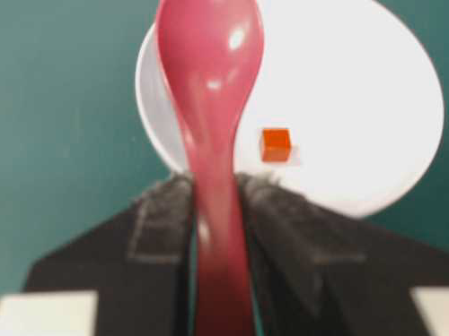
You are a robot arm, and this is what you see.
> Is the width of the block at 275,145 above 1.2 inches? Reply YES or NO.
NO
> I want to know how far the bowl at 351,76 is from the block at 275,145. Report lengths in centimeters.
Roughly 6.6 centimeters in a straight line.
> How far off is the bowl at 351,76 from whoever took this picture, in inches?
I'd say 13.4 inches.
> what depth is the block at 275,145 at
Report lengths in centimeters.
I'd say 32.3 centimeters.
